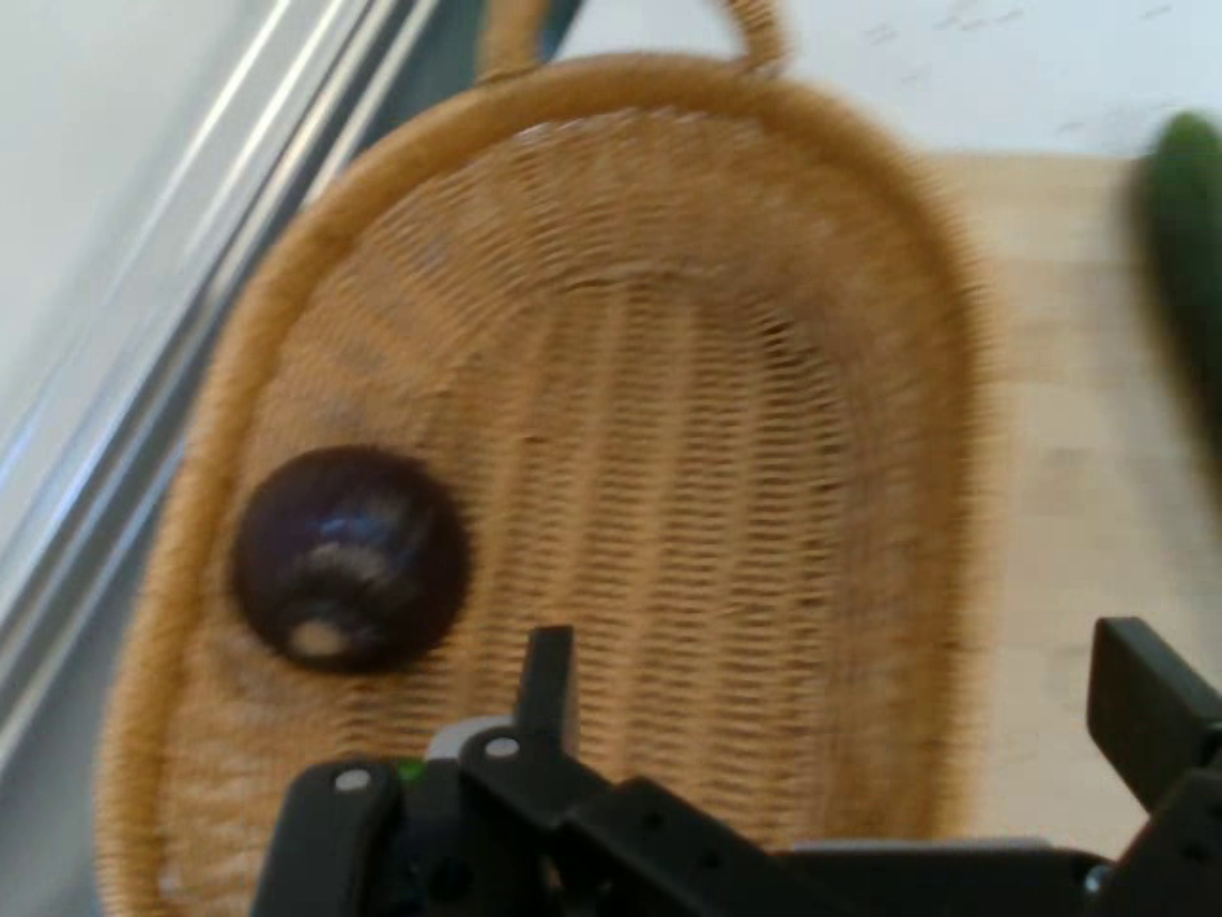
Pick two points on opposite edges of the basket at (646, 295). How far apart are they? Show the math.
Actual span ≈ 26.0 cm
Opposite edges: (186, 458), (991, 458)
Apparent span = 991 - 186 = 805 px
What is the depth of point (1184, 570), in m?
0.382
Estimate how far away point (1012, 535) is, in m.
0.398
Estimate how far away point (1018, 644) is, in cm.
38.5
